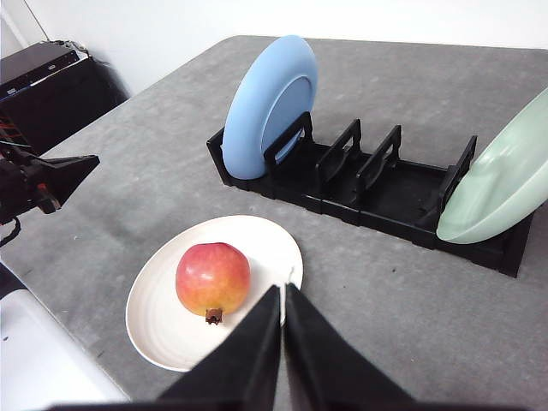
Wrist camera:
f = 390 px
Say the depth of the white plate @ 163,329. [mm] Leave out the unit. 414
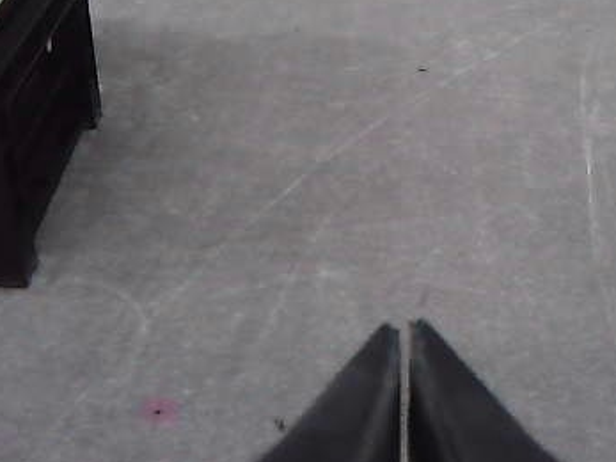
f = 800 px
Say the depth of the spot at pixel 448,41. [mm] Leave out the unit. 477
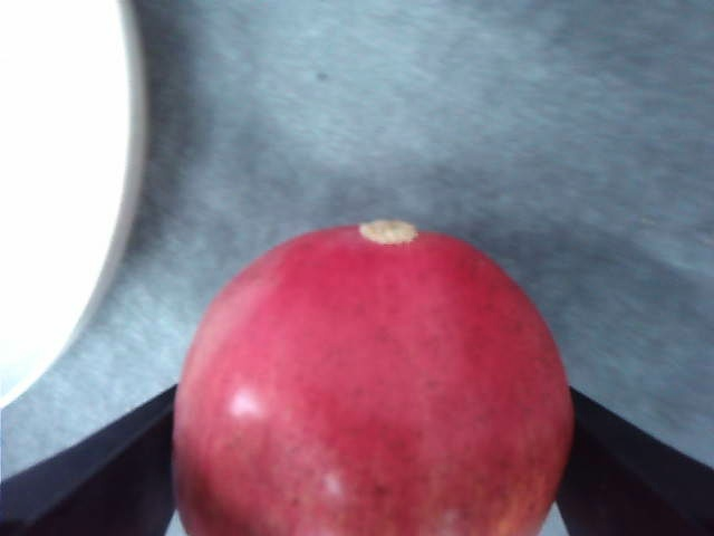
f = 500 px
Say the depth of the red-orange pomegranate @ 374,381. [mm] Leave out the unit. 70
